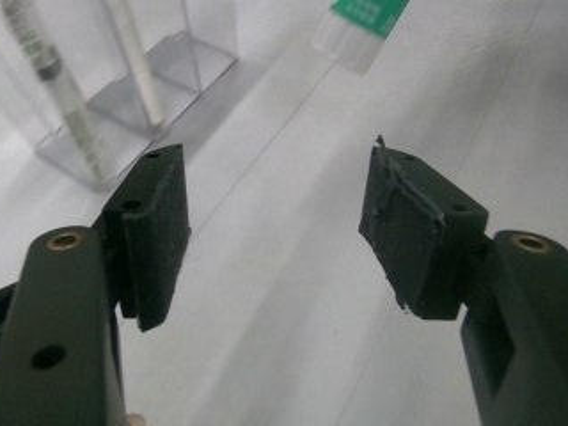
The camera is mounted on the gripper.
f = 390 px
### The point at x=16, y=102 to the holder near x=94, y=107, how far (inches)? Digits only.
1.4

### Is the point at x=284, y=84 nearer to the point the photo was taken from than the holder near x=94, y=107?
no

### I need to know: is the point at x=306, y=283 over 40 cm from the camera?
no

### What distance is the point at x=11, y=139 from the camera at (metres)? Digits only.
0.209

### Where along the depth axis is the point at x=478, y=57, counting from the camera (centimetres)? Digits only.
24.9

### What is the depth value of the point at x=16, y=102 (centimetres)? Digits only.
16.7

